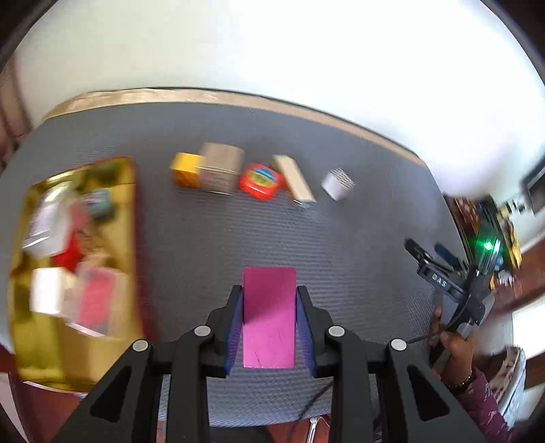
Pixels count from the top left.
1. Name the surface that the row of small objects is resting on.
A grey tabletop
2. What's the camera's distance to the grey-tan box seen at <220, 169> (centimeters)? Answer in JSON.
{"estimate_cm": 21.4}
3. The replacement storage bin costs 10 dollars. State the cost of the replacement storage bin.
The replacement storage bin costs 10 dollars.
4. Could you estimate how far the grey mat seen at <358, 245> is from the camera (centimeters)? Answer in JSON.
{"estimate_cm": 27.2}
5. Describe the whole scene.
A black gripper reaches over a grey table, with a bright magenta rectangular object between its fingers. A row of small items, including yellow, red and whitish ones, lies further back, and a yellowish bin holding assorted objects is on the left. Another dark device with a small green light is visible on the right.
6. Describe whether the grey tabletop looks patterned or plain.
The grey tabletop looks plain, with no obvious pattern.
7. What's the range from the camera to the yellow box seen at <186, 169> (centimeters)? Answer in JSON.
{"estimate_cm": 21.9}
